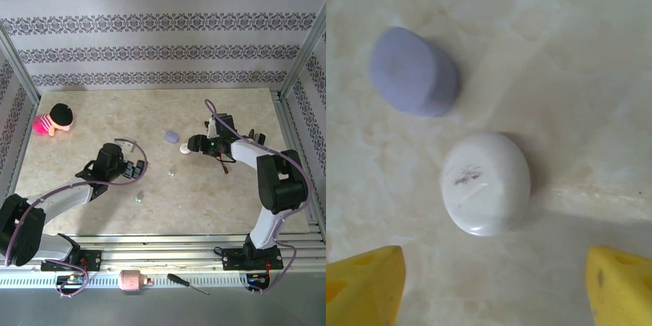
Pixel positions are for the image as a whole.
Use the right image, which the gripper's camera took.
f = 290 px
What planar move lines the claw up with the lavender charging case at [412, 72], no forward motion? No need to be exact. The offset is 4 cm left and 4 cm up.
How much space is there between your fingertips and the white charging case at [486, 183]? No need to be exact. Something like 4 cm.
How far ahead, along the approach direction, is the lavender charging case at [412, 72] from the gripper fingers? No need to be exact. Around 9 cm forward.
